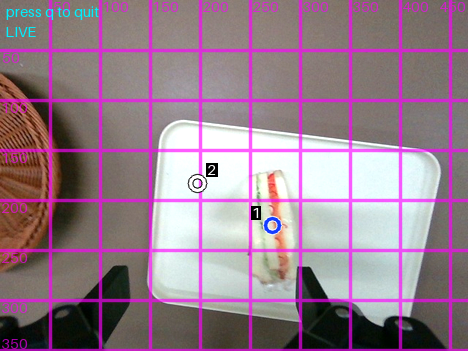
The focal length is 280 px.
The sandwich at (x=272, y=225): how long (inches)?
5.8

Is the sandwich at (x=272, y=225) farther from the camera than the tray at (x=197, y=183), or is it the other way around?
tray

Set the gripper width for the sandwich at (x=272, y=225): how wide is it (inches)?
2.1

